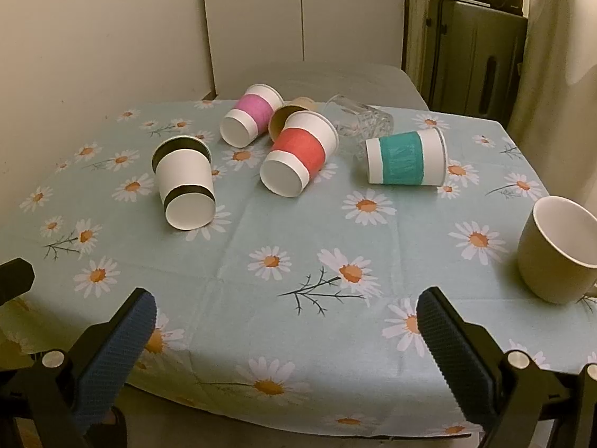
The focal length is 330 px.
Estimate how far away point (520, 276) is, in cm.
25.6
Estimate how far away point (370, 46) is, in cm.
143.0
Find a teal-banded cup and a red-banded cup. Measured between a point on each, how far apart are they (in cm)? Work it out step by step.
Teal-banded cup: at (413, 158), depth ≈ 34.2 cm
Red-banded cup: at (307, 141), depth ≈ 36.5 cm
Gap across the image ≈ 12.0 cm
Depth gap = 36.5 − 34.2 = 2.3 cm
Total distance = √(gap across the image² + depth gap²) = √(12.0² + 2.3²) = 12.2 cm
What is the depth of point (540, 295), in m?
0.223
